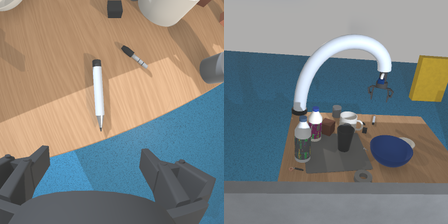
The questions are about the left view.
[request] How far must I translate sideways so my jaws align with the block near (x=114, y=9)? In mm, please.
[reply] Right: 30 millimeters
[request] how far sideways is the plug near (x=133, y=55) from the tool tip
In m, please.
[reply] Right: 0.057 meters
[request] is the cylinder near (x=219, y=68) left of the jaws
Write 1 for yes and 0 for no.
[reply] 0
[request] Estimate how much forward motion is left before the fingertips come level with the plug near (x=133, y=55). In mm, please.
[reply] 101 millimeters
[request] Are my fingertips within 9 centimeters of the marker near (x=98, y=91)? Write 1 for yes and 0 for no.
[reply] 0
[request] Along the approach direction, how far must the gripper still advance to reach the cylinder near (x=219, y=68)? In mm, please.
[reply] 53 millimeters
